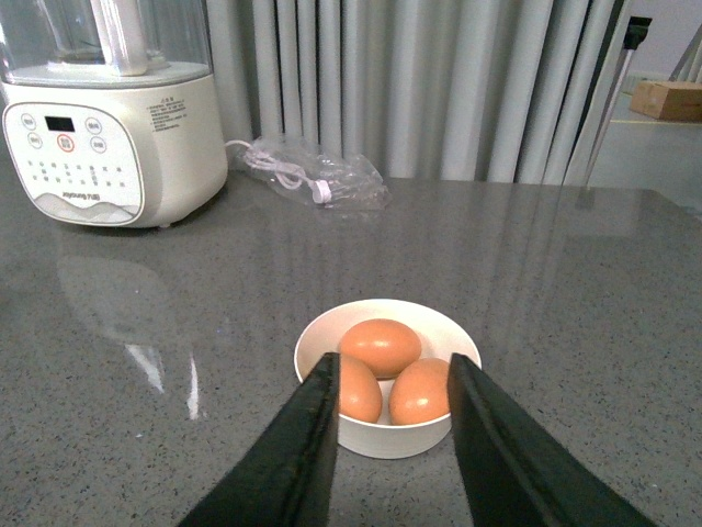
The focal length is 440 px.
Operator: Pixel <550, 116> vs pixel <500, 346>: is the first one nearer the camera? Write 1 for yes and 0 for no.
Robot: 0
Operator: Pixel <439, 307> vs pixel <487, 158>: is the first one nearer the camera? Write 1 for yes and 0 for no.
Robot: 1
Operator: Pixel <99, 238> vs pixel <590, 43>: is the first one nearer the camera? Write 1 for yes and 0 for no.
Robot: 1
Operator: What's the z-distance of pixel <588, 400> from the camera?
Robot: approximately 31.1 cm
